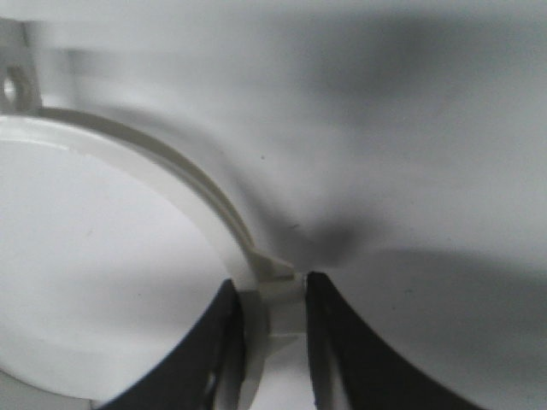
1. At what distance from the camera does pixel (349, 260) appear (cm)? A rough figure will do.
13 centimeters.
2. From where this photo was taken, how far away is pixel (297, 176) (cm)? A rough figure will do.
13 centimeters.
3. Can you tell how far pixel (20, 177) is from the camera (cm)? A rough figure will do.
13 centimeters.
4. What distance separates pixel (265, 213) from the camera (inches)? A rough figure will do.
5 inches.
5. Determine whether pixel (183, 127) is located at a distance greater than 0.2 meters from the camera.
No.
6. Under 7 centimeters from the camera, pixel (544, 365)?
No.
